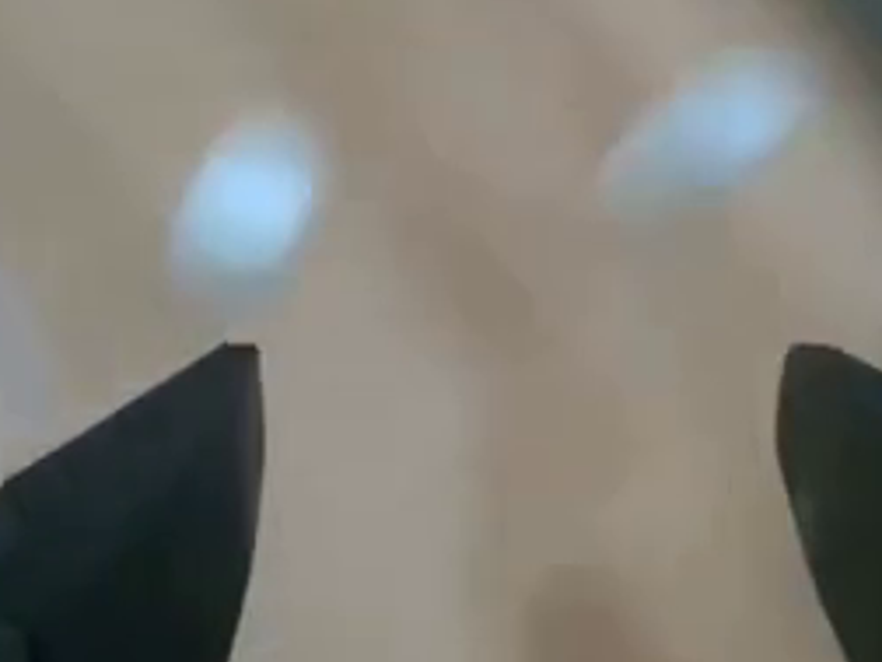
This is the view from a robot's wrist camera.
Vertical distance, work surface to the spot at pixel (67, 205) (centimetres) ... 0
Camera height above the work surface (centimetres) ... 40
